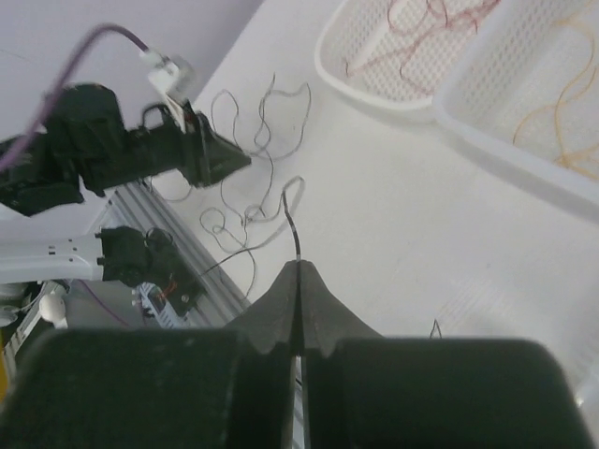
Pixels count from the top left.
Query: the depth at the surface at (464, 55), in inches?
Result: 16.1 in
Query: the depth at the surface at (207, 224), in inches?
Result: 27.1 in
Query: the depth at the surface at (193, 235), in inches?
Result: 27.8 in
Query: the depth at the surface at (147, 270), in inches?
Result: 23.9 in
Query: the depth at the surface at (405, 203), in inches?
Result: 20.1 in
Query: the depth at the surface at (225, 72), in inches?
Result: 30.9 in
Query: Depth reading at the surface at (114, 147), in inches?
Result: 14.9 in
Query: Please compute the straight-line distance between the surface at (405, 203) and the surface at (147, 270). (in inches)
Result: 16.9 in
